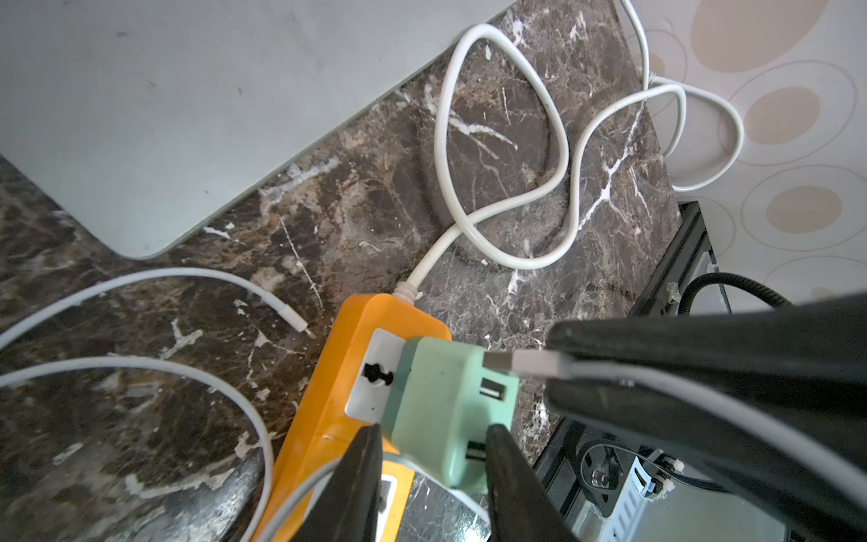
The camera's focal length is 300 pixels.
Lateral offset direction of the orange power strip near x=324, y=412 relative to the TCP: left or right?

Left.

Along the gripper's forward direction, how far do the fingertips have left to the orange power strip near x=324, y=412?

1.6 cm.

